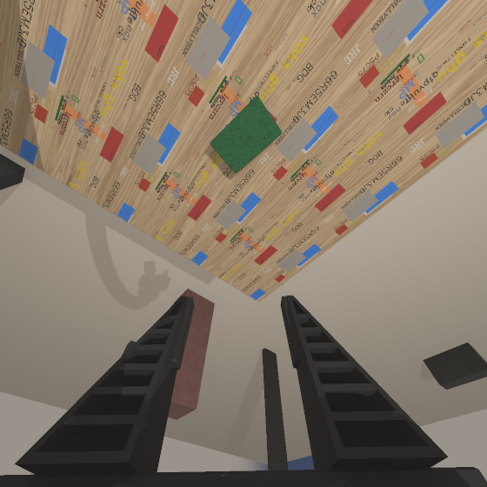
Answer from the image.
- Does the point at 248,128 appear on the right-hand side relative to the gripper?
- Yes.
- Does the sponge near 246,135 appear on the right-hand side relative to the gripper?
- Yes.
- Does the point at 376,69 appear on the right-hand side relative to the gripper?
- Yes.
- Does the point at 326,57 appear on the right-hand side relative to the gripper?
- Yes.
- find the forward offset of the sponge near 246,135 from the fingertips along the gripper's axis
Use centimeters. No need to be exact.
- Something like 30 cm.
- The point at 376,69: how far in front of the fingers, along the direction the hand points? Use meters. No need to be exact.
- 0.32 m or so.
